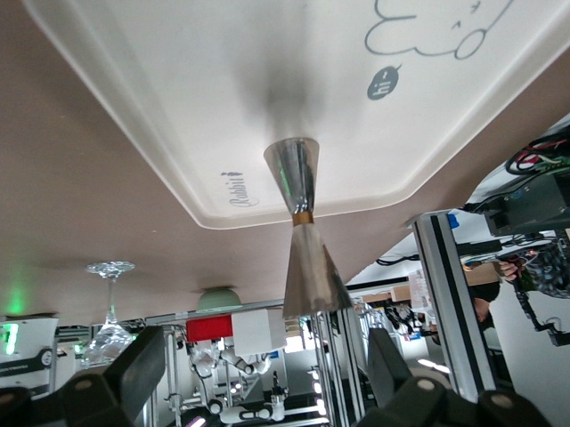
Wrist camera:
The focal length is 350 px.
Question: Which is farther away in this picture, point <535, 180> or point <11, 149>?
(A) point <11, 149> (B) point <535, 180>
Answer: (B)

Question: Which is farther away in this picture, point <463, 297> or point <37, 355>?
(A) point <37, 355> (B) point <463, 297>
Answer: (A)

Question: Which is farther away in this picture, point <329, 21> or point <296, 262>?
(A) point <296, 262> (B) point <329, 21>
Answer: (A)

